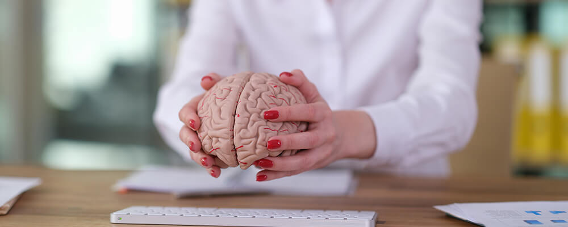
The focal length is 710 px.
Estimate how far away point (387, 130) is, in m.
0.942
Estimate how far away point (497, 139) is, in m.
1.413
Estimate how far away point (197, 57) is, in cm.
119.4
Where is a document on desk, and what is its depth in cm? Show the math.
Pixel: (237, 183)
Endpoints: (116, 183), (353, 184)
Span in pixels = √((353 - 116)² + (184 - 183)²) = 237 px
True span ≈ 33.3 cm
Depth = focal length · true span / span in pixels = 710 · 33.3 / 237 = 99.8 cm
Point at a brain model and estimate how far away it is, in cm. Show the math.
Pixel: (245, 117)
Endpoints: (203, 147), (291, 85)
Span in pixels = √((291 - 203)² + (147 - 85)²) = 108 px
True span ≈ 12.2 cm
Depth = focal length · true span / span in pixels = 710 · 12.2 / 108 = 80.2 cm
